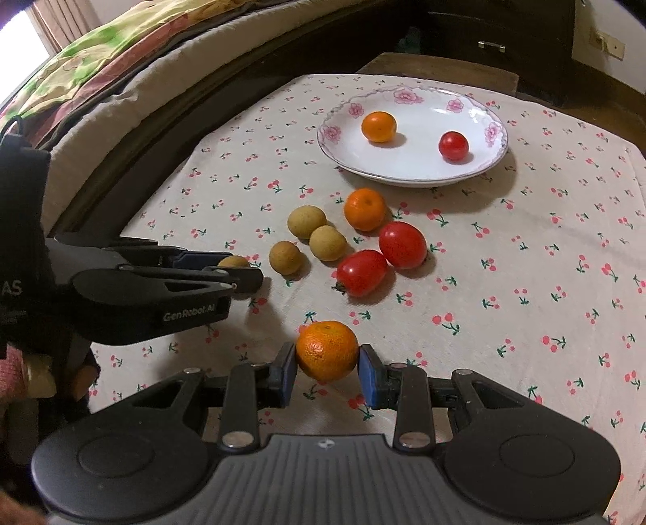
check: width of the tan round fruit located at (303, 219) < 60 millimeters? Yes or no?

yes

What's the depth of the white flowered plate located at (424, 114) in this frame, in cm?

about 29.3 centimeters

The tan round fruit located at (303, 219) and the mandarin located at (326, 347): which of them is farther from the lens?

the tan round fruit

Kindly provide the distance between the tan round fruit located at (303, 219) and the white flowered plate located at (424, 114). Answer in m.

about 0.203 meters

